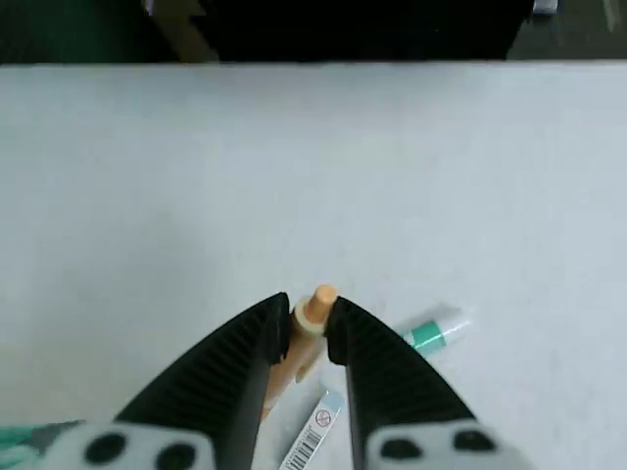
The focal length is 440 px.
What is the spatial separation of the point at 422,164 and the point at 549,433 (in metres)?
0.226

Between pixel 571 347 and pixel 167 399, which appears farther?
pixel 571 347

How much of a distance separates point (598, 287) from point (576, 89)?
0.175 meters

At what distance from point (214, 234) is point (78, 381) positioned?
0.510 feet

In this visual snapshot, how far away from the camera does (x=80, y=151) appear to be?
0.422 meters

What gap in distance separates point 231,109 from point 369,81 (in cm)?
13.3

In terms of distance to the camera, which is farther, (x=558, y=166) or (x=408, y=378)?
(x=558, y=166)

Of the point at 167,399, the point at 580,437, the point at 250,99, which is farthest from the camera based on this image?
the point at 250,99

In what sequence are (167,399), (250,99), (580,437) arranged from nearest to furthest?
1. (167,399)
2. (580,437)
3. (250,99)

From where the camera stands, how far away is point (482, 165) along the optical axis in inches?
14.85

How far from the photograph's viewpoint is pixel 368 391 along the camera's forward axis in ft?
0.309

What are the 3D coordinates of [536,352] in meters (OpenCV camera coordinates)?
(0.159, 0.088, 0.331)

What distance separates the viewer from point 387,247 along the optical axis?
14.29 inches

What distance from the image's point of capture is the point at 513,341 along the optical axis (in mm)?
335

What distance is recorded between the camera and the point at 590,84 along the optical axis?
1.278ft

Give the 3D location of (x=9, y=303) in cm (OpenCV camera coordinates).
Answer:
(-26.9, 5.8, 37.8)

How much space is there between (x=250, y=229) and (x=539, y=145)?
0.844 ft

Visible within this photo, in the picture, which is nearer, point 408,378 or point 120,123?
point 408,378

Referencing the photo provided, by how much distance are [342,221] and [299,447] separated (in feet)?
0.579

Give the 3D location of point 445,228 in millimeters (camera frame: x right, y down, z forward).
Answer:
(100, -6, 364)

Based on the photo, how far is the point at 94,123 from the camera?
43.0 cm

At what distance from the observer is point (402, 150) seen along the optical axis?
0.389 meters

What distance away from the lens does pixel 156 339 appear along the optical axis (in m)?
0.356
